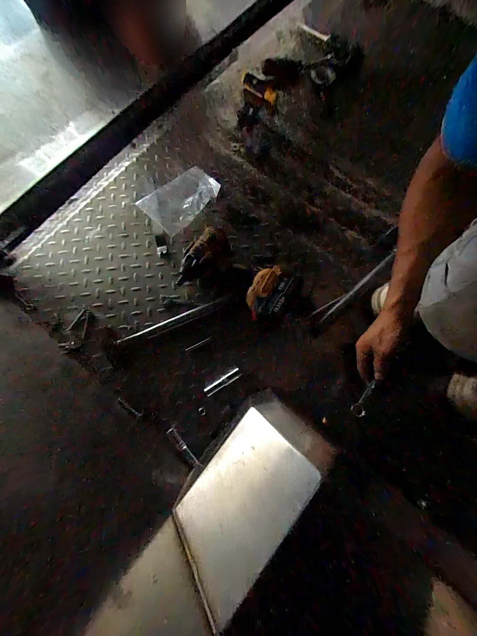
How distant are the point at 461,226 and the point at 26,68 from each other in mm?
1222

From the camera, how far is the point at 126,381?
0.460 metres

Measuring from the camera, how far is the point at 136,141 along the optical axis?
65.7 cm

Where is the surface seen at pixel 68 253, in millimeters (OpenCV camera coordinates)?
(-397, -151, 545)

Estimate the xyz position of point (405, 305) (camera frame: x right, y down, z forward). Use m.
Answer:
(0.264, -0.020, 0.368)

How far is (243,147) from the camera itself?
640 millimetres

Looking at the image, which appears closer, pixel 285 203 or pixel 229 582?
pixel 229 582

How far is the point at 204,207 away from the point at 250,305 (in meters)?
0.285

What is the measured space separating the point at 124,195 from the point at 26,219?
0.879 feet

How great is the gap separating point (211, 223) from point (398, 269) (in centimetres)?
40.7

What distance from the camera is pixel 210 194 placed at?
1.826ft

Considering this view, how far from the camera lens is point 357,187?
0.577 m

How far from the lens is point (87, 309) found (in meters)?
0.504

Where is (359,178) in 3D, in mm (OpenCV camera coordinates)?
(292, -338, 564)

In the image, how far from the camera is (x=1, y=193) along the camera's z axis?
60.1 centimetres

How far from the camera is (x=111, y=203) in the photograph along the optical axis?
0.576 m

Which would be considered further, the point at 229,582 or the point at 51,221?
the point at 51,221

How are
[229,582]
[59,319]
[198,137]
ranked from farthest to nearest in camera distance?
[198,137] > [59,319] > [229,582]

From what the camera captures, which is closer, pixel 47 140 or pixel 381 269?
pixel 381 269

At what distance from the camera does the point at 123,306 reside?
50.5 centimetres

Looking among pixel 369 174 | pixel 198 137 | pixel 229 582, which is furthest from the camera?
pixel 198 137

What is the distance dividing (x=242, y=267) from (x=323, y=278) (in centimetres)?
20.0

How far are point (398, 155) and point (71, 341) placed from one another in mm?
826
